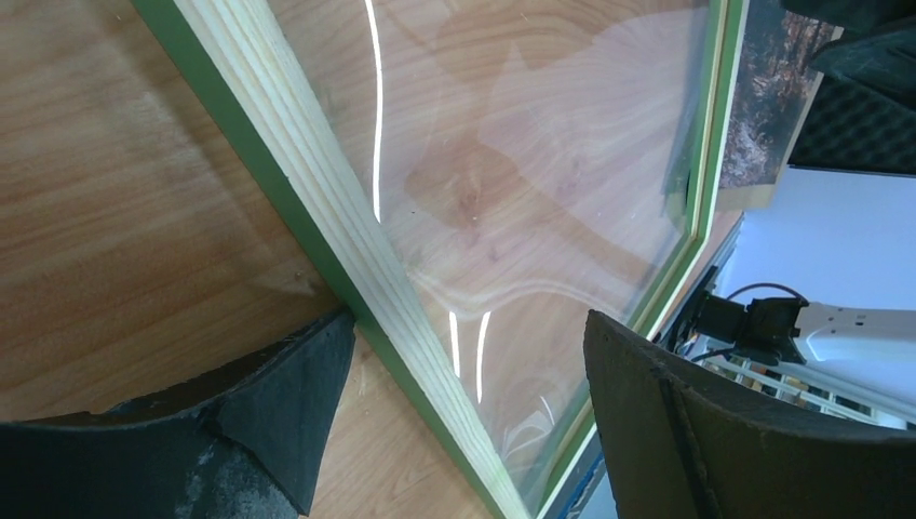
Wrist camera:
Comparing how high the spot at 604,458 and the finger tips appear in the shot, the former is lower.
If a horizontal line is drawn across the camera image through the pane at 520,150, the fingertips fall below it.
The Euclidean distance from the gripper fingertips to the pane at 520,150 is 90 mm.
